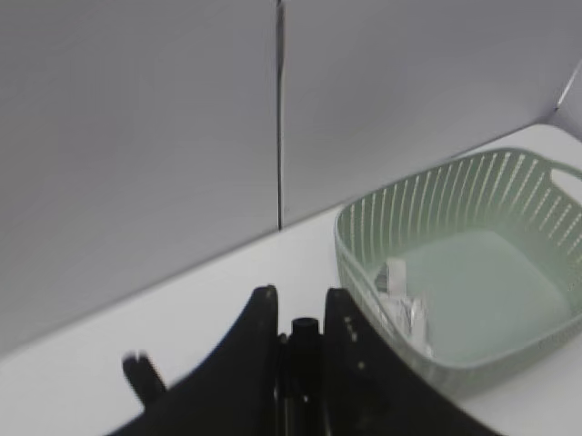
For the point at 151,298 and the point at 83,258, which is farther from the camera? The point at 151,298
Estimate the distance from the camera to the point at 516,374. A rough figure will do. 35 centimetres
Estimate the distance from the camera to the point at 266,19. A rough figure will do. 30 centimetres
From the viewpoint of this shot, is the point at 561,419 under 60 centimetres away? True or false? True
